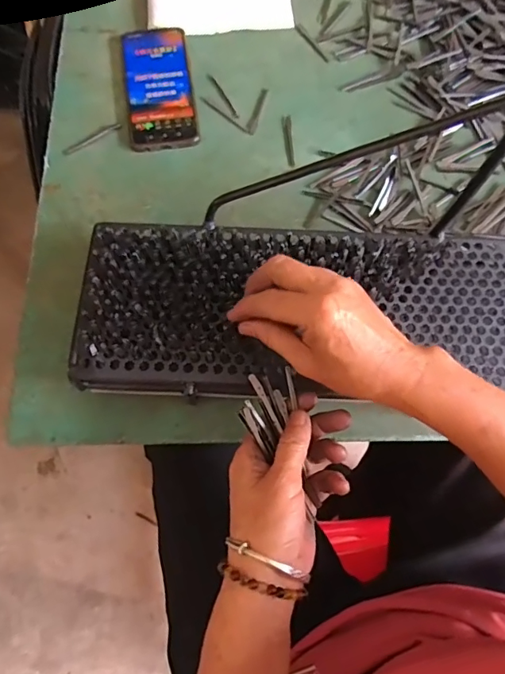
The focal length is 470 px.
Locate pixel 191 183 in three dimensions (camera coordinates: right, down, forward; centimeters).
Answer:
(-6.5, -16.5, 50.7)

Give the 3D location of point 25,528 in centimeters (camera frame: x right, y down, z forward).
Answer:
(-46.4, 39.1, 96.4)

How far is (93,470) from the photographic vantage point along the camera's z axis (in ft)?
3.299

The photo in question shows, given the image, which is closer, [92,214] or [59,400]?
[59,400]

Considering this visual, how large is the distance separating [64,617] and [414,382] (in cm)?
94.9

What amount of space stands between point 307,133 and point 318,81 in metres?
0.072

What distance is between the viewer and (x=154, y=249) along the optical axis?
0.394 metres

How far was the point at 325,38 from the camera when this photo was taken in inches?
23.23

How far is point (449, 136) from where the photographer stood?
21.07 inches

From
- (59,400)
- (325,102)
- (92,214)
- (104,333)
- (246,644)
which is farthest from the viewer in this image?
(325,102)

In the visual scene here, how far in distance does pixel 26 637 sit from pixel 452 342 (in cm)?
99.8

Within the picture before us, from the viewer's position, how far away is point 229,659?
0.271 m

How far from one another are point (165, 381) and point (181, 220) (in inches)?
7.75

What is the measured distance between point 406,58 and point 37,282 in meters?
0.495

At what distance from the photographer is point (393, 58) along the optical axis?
0.564 m

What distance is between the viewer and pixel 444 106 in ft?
1.774

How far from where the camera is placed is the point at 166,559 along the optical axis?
49.0 centimetres

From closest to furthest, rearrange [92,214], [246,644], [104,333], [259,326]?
[246,644] < [259,326] < [104,333] < [92,214]

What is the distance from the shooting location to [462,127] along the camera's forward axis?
54.0 centimetres

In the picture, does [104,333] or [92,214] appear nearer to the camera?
[104,333]

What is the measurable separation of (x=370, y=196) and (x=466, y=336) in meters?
0.197

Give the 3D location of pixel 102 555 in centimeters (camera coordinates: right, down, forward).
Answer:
(-30.2, 44.1, 95.0)

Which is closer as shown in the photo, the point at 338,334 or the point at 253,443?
the point at 338,334
